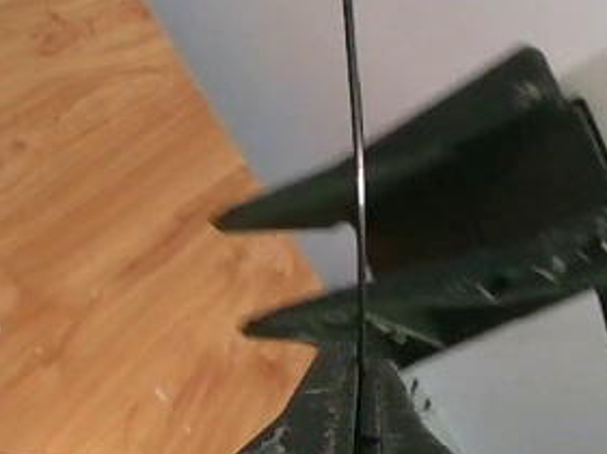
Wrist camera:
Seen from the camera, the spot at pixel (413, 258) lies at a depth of 31.4cm.
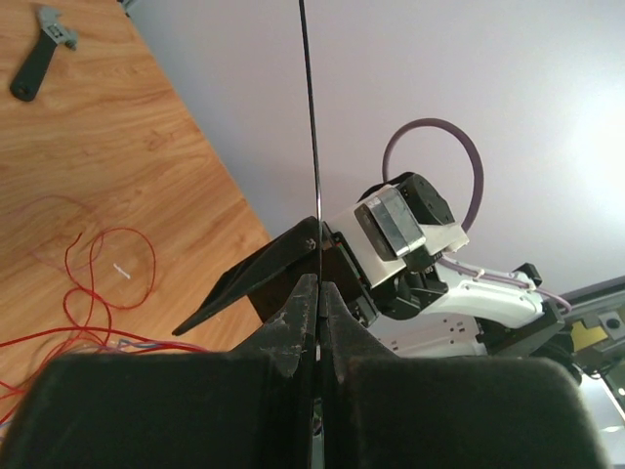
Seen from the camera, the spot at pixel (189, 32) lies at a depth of 75.9cm.
